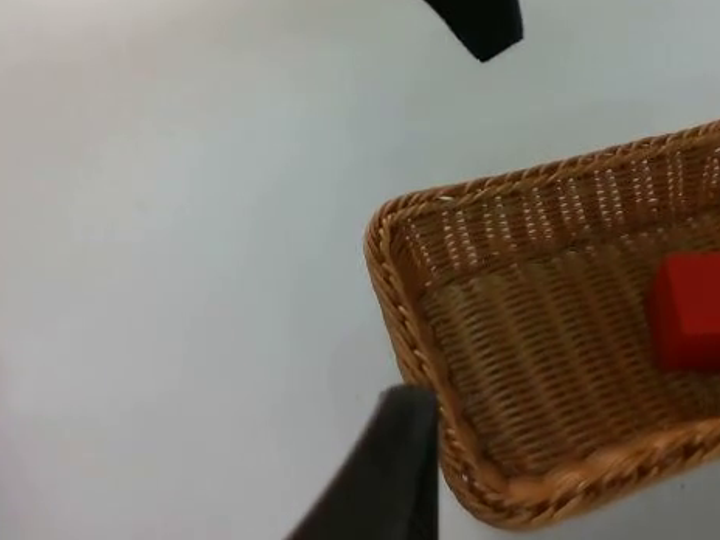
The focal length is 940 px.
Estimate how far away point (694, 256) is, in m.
0.519
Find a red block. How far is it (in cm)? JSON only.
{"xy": [708, 311], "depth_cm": 50.0}
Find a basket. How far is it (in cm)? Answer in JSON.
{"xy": [511, 280], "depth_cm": 56.4}
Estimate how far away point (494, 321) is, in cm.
54.6
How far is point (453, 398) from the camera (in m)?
0.492
